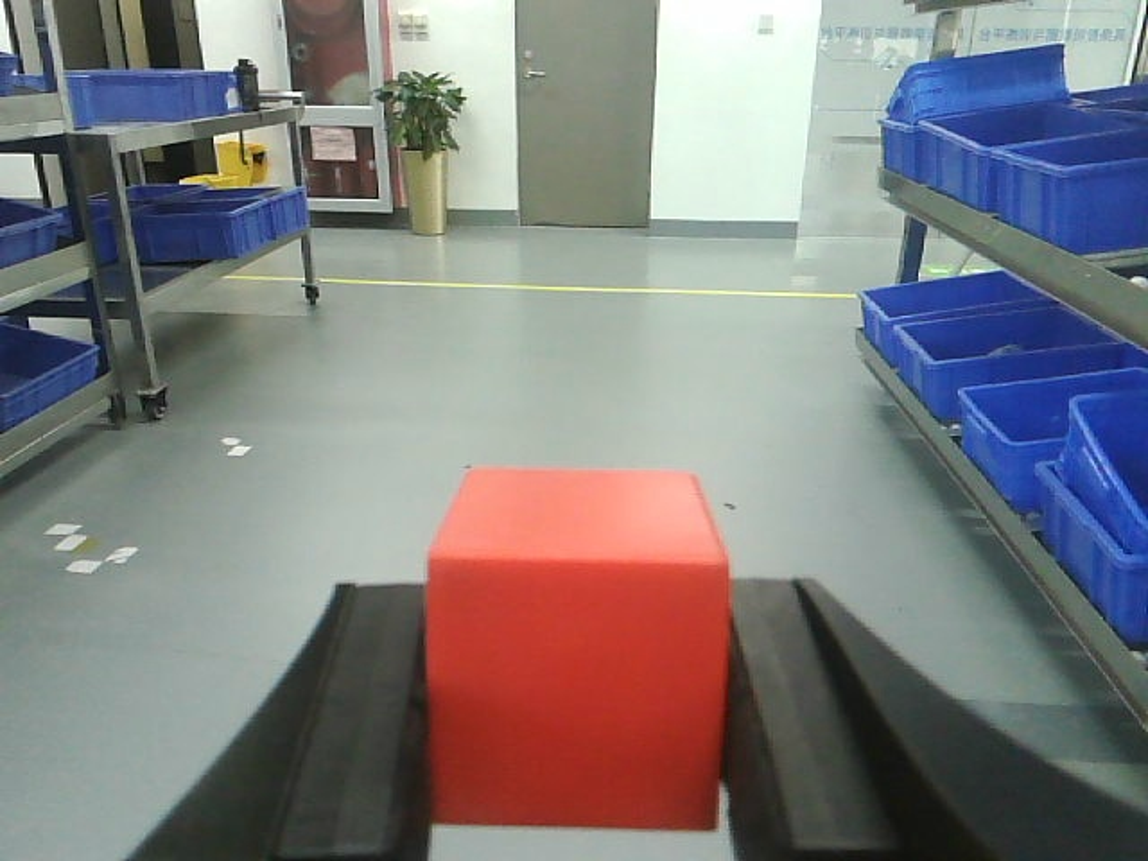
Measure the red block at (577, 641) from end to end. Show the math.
True size ≈ 4.2 cm
Edge pixels: (574, 825), (581, 472)
Size in pixels = √((581 - 574)² + (825 - 472)²) = 353 px
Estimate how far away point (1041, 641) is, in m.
1.72
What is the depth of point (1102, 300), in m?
1.49
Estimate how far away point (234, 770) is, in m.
0.08
